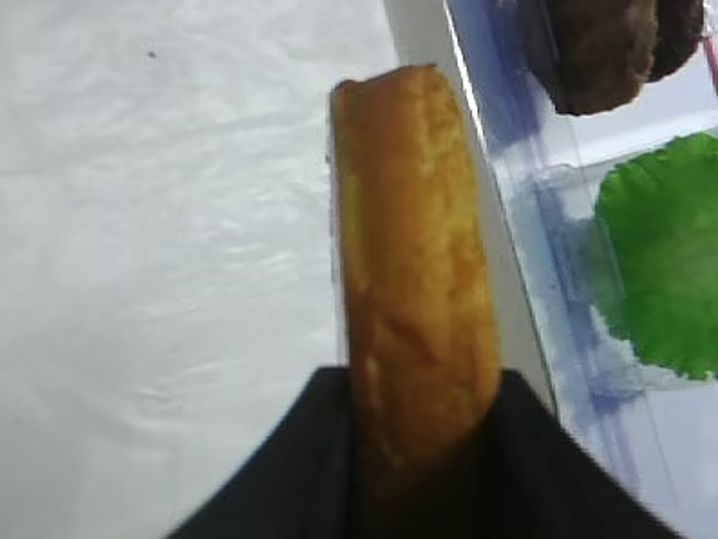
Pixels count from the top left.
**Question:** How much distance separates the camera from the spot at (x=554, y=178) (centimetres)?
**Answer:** 42.3 cm

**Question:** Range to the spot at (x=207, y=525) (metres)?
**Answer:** 0.080 m

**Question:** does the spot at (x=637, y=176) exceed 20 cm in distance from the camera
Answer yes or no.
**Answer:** Yes

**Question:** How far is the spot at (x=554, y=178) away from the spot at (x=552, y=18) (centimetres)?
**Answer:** 7.7 cm

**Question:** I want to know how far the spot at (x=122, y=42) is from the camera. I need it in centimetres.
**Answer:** 31.2 cm

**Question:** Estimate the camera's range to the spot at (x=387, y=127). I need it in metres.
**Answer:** 0.111 m

